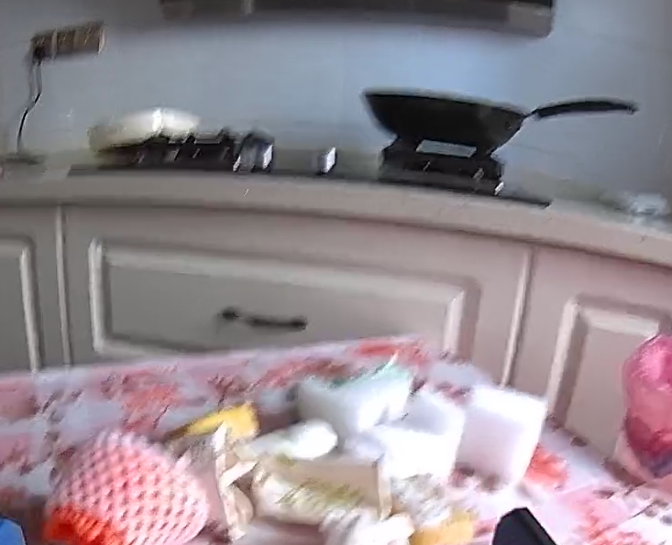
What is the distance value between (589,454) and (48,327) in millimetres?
885

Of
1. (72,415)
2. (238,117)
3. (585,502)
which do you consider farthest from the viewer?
(238,117)

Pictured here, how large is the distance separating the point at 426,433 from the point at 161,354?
0.57 m

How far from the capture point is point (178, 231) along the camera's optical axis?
0.82 m

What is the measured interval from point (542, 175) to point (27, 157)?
1362 mm

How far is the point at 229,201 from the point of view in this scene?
2.543ft

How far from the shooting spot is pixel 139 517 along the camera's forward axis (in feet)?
0.88

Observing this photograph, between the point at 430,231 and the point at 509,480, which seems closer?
the point at 509,480

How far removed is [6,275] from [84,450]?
778 mm

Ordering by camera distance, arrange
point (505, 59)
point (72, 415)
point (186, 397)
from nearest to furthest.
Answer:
point (72, 415) < point (186, 397) < point (505, 59)

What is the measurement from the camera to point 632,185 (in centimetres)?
118.8

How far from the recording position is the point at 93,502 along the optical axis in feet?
0.88

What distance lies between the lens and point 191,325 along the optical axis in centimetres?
85.9

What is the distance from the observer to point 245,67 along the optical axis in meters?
1.31

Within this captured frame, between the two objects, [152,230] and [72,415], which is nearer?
[72,415]

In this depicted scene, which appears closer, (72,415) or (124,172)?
(72,415)

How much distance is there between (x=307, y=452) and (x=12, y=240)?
761mm

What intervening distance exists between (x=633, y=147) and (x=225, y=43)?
1.00m

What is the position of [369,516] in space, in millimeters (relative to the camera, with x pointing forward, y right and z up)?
(318, 23, -145)

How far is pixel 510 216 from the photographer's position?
700 millimetres

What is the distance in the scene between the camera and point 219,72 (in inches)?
52.32

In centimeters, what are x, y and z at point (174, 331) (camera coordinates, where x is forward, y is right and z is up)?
(86.7, -25.5, -9.1)

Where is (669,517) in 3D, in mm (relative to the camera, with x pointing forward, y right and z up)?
(386, 292, -191)
